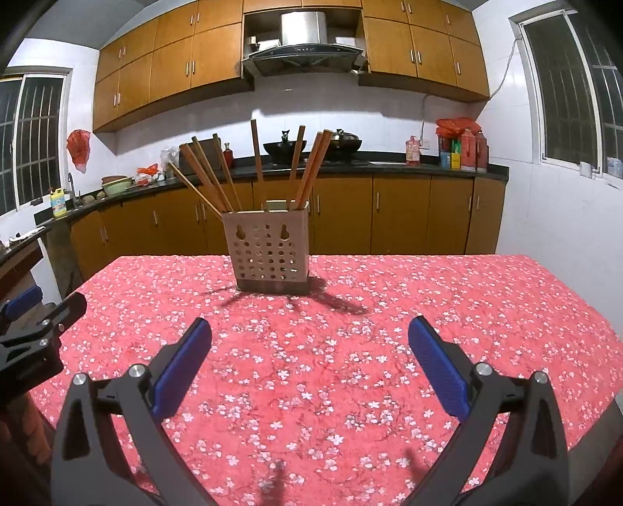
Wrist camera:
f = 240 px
Prompt: depth from camera for the point at 230,315
Response: 0.34 m

Prompt: depth from camera for the point at 194,160
Response: 0.29 m

Prompt: depth from camera for the point at 487,123
Response: 1.44 m

Prompt: depth from camera for the point at 305,351
Response: 0.28 m

Prompt: depth from camera for the point at 274,161
Response: 1.65 m

Prompt: depth from camera for the point at 270,118
Response: 1.77 m

